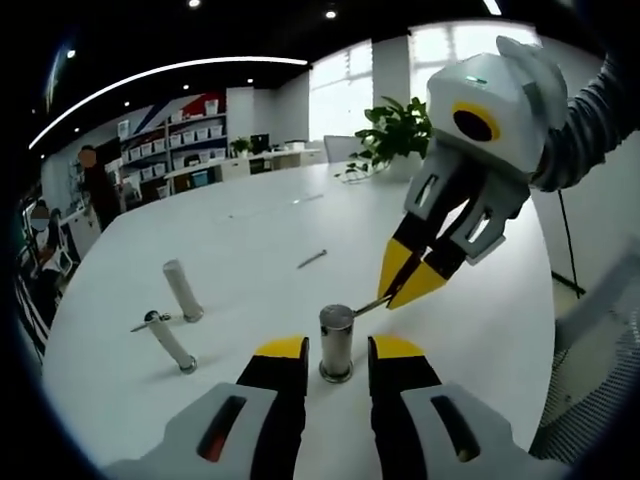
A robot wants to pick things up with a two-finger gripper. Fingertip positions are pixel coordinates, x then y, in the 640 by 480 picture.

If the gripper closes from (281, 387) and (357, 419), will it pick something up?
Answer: No

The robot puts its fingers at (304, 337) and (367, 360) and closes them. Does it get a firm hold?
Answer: Yes

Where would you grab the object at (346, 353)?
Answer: [[307, 365], [357, 325]]

